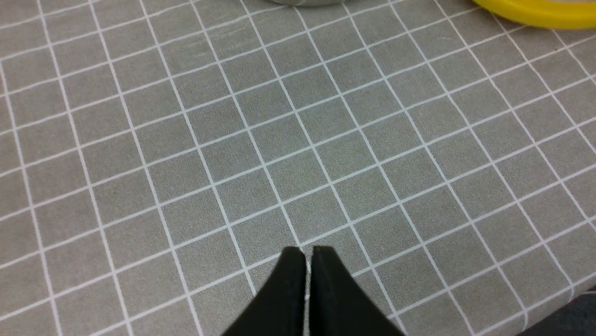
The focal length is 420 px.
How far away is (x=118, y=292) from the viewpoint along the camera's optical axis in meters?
0.321

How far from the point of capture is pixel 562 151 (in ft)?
1.266

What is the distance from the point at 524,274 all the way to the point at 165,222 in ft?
0.965

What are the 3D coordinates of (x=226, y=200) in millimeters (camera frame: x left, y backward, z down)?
(62, -353, 23)

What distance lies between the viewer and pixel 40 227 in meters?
0.337

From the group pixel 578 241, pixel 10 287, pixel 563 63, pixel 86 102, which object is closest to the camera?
pixel 10 287

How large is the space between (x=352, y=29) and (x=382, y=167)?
6.02 inches

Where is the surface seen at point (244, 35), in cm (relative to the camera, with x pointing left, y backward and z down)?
(5.5, -41.9, -13.7)

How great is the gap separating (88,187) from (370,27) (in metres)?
0.305

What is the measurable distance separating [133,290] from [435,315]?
232 mm

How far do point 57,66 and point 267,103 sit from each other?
20.0cm

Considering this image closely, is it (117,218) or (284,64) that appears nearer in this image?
(117,218)

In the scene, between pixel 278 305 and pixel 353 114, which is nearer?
pixel 278 305

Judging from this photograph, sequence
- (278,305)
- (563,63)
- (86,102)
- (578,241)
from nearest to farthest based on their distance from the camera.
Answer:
(278,305)
(578,241)
(86,102)
(563,63)

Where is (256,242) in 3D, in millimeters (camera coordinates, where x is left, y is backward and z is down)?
(35, -340, 56)

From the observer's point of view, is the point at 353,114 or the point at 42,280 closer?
the point at 42,280

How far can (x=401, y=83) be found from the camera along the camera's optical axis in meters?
0.406

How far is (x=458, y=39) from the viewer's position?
1.404 feet

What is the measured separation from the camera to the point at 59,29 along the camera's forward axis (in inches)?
16.25

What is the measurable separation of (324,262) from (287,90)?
31.1cm

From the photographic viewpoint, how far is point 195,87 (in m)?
0.394

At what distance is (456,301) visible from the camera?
33.1cm

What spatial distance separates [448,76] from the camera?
411 millimetres
